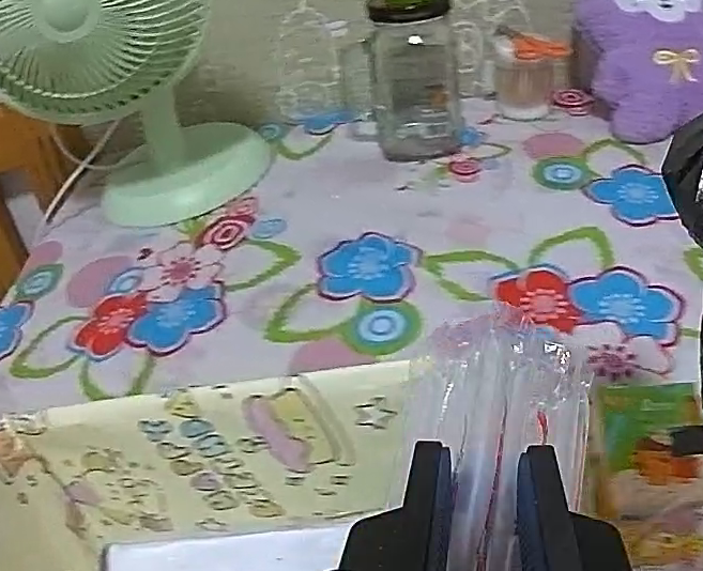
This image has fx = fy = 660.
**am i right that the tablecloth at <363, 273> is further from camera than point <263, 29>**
No.

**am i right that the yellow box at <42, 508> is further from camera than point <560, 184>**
No.

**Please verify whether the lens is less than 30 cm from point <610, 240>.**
No.

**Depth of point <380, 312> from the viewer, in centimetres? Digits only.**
41.6

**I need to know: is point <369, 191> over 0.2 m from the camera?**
Yes.

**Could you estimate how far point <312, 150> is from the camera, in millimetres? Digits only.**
624

